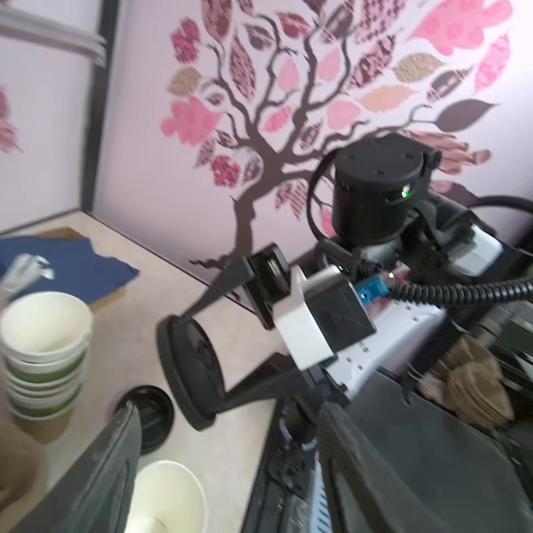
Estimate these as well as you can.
Query: In which lateral direction, left or right, does the lid at pixel (191, 365) sit relative to the gripper?
Result: left
Query: If the end effector travels 6 centimeters straight along where it's pointed, does it stop short of the lid at pixel (191, 365)?
Result: yes
